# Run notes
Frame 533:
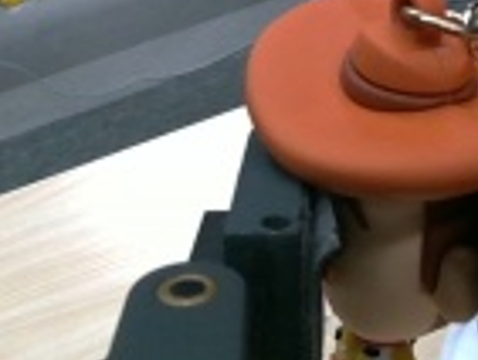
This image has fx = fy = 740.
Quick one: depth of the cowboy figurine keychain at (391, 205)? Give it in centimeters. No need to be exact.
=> 9
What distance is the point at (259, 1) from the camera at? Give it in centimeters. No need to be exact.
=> 192
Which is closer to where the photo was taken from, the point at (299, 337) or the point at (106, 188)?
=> point at (299, 337)
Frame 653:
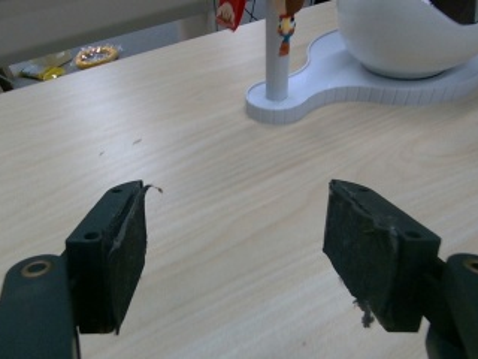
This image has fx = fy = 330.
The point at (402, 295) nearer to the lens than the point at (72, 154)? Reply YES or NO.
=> YES
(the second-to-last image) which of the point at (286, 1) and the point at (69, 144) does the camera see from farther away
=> point at (286, 1)
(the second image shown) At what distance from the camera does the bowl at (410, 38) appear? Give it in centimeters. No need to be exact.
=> 26
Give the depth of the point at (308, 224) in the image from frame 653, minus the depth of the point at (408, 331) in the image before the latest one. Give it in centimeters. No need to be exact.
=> 12
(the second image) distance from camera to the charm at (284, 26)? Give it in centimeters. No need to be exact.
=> 25
